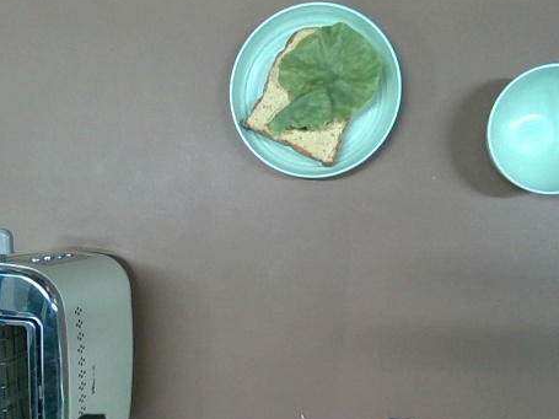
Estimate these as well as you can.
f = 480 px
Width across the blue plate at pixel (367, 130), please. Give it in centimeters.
Somewhere near 20.0 centimeters.
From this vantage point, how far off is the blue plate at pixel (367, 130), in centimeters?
Roughly 56.3 centimeters from the viewpoint.
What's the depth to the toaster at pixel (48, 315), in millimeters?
Maybe 452 millimeters.
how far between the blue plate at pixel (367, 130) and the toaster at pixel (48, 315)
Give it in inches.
Best guess: 15.8 inches.
